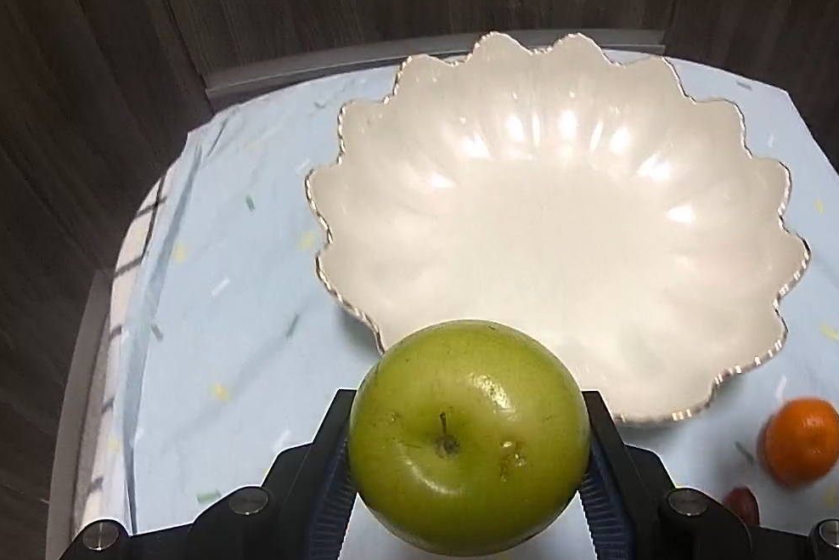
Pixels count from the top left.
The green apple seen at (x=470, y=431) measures 4.5 centimetres across.
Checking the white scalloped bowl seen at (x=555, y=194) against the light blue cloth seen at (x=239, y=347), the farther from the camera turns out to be the white scalloped bowl.
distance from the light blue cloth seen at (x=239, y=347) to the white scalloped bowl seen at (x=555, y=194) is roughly 23.0 centimetres
